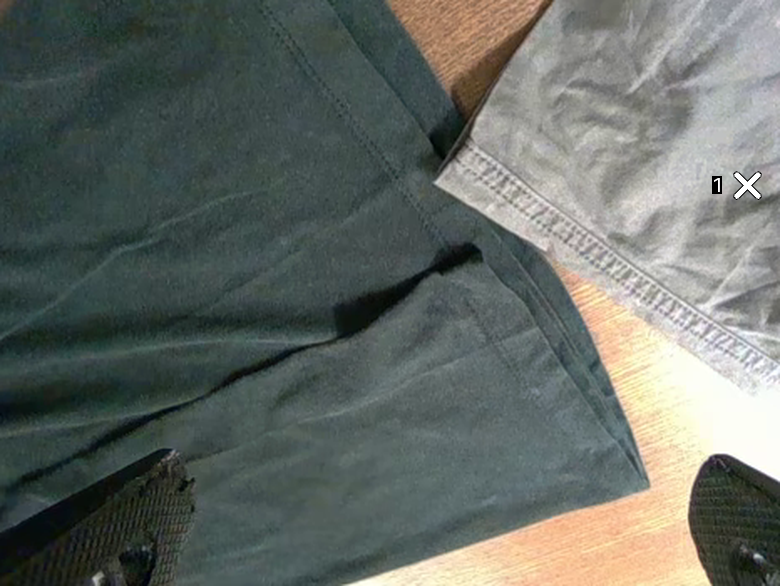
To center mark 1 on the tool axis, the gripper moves 4.7in to the right and 0.7in up.
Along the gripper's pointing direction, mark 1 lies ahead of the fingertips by 5.4in.
